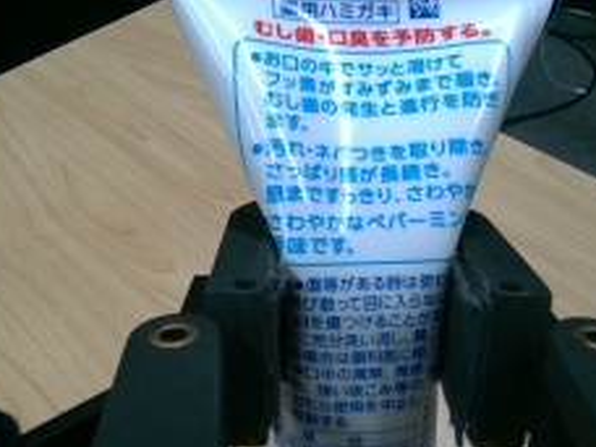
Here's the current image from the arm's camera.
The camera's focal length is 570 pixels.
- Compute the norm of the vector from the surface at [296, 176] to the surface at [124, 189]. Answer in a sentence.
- In the real scene, the surface at [296, 176] and the surface at [124, 189] are separated by 33.2 centimeters, point to point.
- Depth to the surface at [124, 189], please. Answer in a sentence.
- The surface at [124, 189] has a depth from the camera of 39.3 centimeters.
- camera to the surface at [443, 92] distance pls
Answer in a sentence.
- The surface at [443, 92] appears at a camera distance of 8.2 centimeters.
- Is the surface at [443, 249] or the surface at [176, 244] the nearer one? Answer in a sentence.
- In this photo, of the surface at [443, 249] and the surface at [176, 244], the one closer to the camera is the surface at [443, 249].
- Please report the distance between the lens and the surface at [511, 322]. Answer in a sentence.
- The camera is separated from the surface at [511, 322] by 7.4 centimeters.
